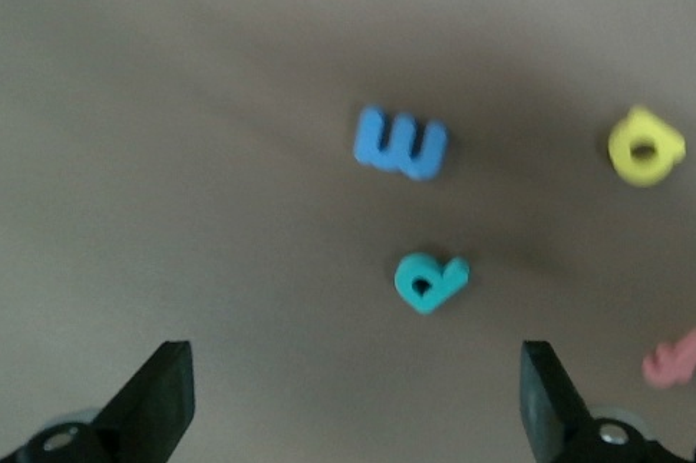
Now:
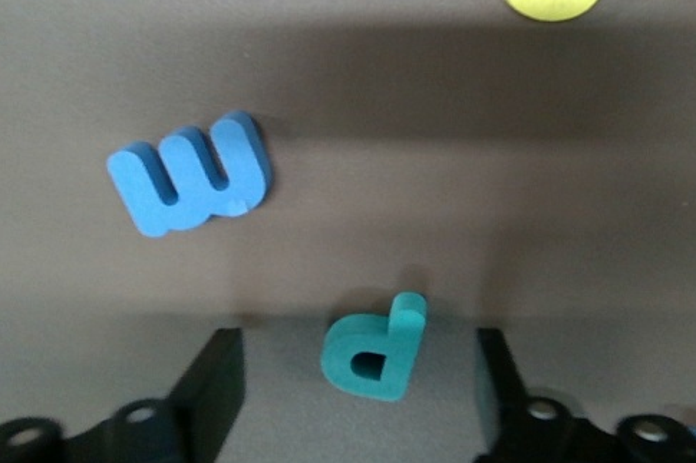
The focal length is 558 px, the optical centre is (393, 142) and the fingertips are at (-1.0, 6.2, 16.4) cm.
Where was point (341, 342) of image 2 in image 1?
[412, 266]
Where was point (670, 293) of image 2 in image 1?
[597, 340]
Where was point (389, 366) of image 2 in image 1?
[431, 292]
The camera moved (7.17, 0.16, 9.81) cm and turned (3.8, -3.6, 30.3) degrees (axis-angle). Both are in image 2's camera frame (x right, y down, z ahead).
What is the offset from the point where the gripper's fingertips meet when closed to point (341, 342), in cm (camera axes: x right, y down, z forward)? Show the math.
Same point in image 1: (412, 266)
Lens distortion: small
Corrected for the turn = (412, 266) rotated by (-3.8, 3.6, -30.3) degrees = (517, 268)
Disparity in x = 517 − 341 = 176 px
Pixels from centre = 517 − 393 = 124 px
Depth = (focal length × move right − pixels from centre × move ahead) ÷ disparity = (558 × 7.17 − 124 × 9.81) ÷ 176 = (4000.86 − 1216.44) ÷ 176 = 2784.42 ÷ 176 = 15.8 cm
Right of the camera = (x − centre x) × depth ÷ focal length = (341 − 393) × 15.8 ÷ 558 = -1.5 cm
Down from the camera = (y − centre y) × depth ÷ focal length = (342 − 142) × 15.8 ÷ 558 = 5.7 cm
Offset = (right, down, depth) − fingertips = (-1.5, 5.7, 15.8) − (-1.0, 6.2, 16.4) = (-0.5, -0.5, -0.6) cm
Would the fingertips close on that exact spot? yes
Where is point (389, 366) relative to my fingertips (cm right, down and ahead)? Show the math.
Same point in image 1: (431, 292)
Lens distortion: small
Corrected for the turn = (431, 292) rotated by (-3.8, 3.6, -30.3) degrees = (548, 282)
Disparity in x = 548 − 389 = 159 px
Pixels from centre = 548 − 393 = 155 px
Depth = (focal length × move right − pixels from centre × move ahead) ÷ disparity = (558 × 7.17 − 155 × 9.81) ÷ 159 = (4000.86 − 1520.55) ÷ 159 = 2480.31 ÷ 159 = 15.6 cm
Right of the camera = (x − centre x) × depth ÷ focal length = (389 − 393) × 15.6 ÷ 558 = -0.1 cm
Down from the camera = (y − centre y) × depth ÷ focal length = (366 − 142) × 15.6 ÷ 558 = 6.3 cm
Offset = (right, down, depth) − fingertips = (-0.1, 6.3, 15.6) − (-1.0, 6.2, 16.4) = (0.9, 0.1, -0.8) cm
Would the fingertips close on that exact spot? yes
